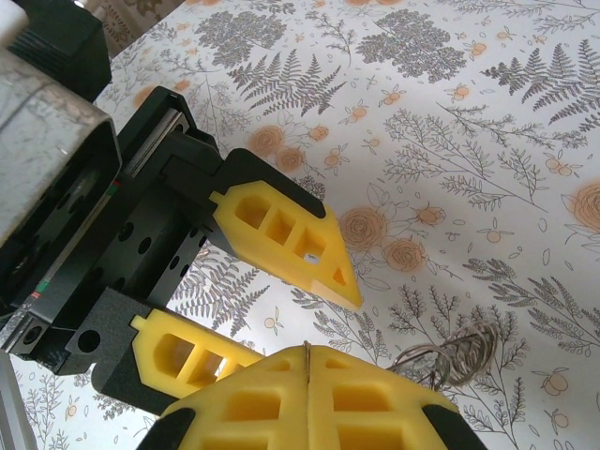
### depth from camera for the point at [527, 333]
231 millimeters.

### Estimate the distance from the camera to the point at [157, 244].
140 millimeters.

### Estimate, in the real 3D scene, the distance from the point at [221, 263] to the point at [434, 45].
307 millimeters.

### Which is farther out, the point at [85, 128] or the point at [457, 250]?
The point at [457, 250].

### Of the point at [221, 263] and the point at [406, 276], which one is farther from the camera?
The point at [221, 263].

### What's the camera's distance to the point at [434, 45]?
375 millimeters.

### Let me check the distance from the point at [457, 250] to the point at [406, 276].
41 millimeters.

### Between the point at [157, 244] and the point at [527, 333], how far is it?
227 millimeters.

